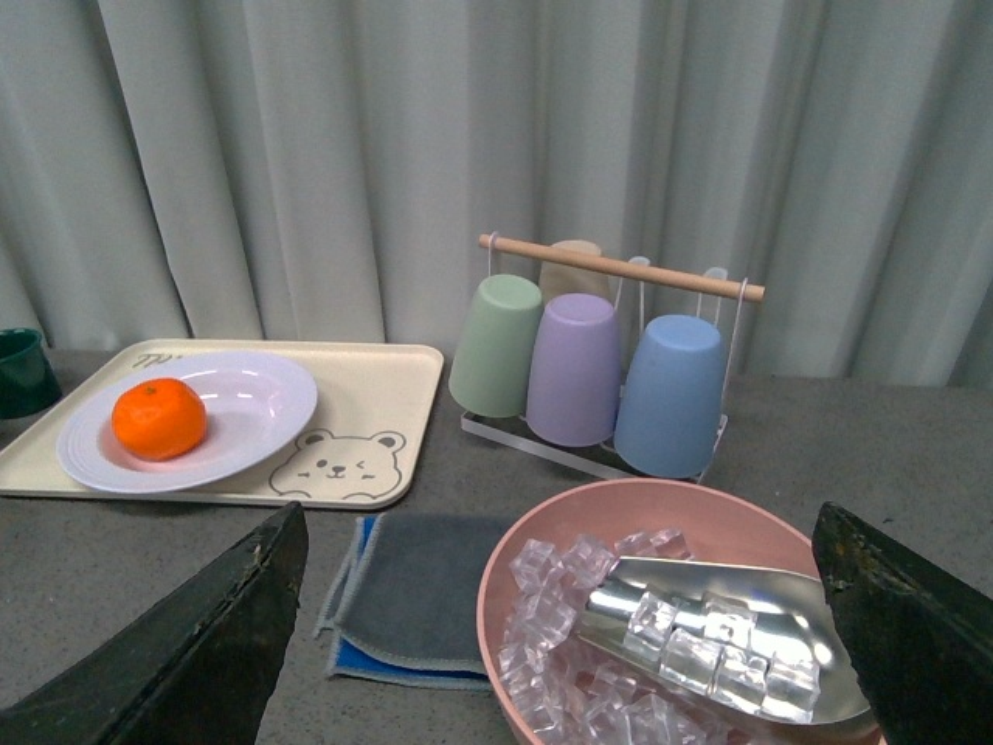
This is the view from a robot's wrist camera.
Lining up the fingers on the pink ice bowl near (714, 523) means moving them 12.7 centimetres right and 20.0 centimetres down.
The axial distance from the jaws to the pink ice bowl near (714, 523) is 21.2 centimetres.
